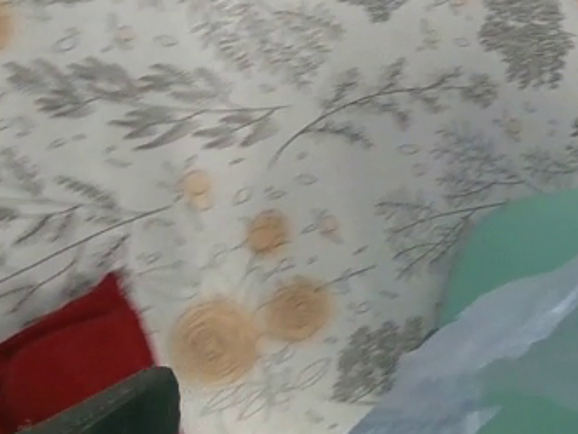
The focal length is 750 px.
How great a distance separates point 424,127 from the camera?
1.221ft

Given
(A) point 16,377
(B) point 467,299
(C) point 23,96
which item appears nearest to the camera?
(A) point 16,377

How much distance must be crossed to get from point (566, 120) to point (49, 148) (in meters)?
0.26

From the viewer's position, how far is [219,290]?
0.34 meters

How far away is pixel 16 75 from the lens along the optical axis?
32.0 centimetres

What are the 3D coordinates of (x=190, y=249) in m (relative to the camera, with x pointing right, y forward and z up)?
(-0.042, 0.337, -0.015)

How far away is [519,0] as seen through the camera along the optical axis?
15.38 inches

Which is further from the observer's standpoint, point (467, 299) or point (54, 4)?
point (467, 299)

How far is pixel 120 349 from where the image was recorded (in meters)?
0.31

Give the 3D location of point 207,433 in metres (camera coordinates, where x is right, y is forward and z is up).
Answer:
(-0.036, 0.336, -0.097)

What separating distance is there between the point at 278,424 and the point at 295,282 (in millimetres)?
67

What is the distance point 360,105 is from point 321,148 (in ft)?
0.10

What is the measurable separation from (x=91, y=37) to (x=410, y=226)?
165 mm

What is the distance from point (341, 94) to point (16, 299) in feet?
0.55

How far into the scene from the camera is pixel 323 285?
0.35m

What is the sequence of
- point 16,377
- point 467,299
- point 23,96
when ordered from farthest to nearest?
point 467,299 > point 23,96 > point 16,377

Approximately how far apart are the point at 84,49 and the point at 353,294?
0.516 ft

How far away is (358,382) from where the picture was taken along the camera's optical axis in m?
0.36

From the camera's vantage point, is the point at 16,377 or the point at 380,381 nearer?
the point at 16,377

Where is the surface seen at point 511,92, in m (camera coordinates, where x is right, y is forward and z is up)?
(0.118, 0.387, 0.066)

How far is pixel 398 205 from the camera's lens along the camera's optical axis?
36.7 cm

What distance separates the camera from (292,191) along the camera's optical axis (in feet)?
1.15

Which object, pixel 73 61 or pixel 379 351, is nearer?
pixel 73 61
